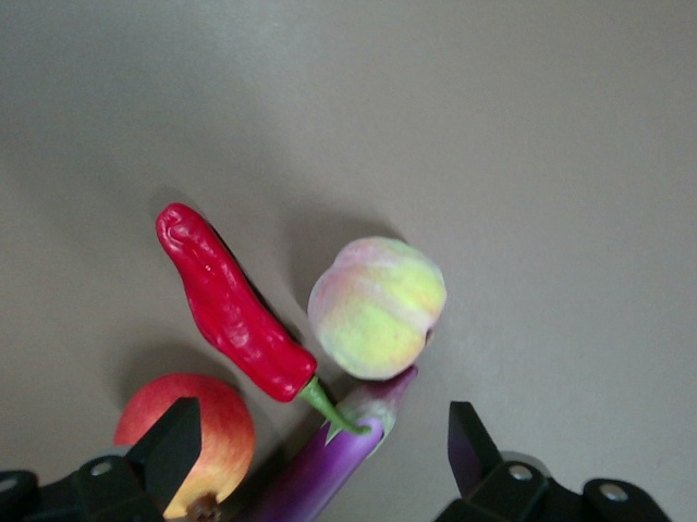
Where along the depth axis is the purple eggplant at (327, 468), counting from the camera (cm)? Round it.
26 cm
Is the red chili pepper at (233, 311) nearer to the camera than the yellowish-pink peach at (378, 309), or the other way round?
the yellowish-pink peach
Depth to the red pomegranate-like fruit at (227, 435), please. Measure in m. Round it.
0.23 m
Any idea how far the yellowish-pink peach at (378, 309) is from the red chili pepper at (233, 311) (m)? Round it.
0.09 m
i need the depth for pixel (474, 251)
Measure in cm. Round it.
28 cm
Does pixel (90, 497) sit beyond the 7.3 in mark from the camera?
no
